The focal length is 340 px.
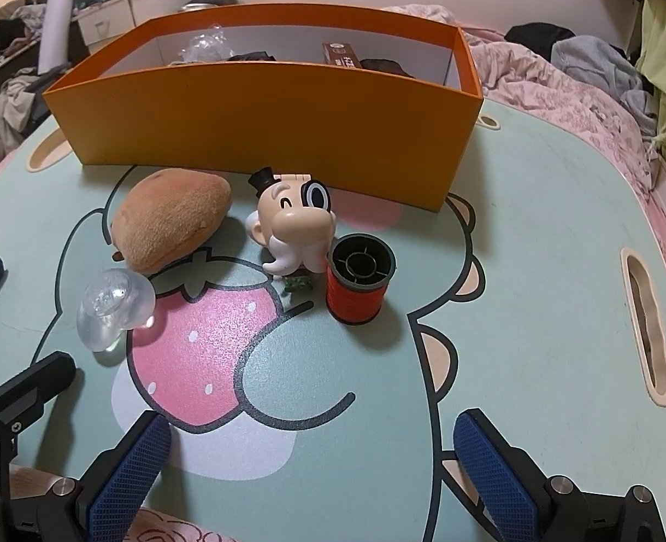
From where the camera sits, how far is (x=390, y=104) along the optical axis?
118 mm

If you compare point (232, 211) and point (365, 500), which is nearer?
point (365, 500)

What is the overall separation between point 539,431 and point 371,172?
5.28 inches

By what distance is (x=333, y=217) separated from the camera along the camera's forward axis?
0.393 ft

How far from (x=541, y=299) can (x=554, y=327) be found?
0.015 m

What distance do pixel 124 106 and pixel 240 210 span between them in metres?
0.089

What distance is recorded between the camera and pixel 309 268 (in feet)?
0.400

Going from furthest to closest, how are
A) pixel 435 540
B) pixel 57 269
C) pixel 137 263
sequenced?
pixel 57 269
pixel 137 263
pixel 435 540

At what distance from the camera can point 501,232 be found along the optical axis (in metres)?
0.160

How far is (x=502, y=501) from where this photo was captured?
0.065 metres

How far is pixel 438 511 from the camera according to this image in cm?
8.9

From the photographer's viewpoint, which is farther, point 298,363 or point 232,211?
point 232,211

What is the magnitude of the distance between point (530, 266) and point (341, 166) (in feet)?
0.345

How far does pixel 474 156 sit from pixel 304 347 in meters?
0.164

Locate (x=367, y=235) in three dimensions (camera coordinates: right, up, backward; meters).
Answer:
(0.012, 0.012, -0.114)

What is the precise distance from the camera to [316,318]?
0.128 metres

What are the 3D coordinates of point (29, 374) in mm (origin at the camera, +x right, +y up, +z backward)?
(-112, -33, -81)

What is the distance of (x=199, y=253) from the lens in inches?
5.61

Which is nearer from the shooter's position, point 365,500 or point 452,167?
point 365,500

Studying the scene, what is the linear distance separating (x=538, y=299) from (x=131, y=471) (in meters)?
0.175

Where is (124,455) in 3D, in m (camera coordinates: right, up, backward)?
(-0.056, -0.048, -0.067)

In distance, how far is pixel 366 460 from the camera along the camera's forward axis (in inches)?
3.91

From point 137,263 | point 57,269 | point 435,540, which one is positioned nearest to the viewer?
point 435,540
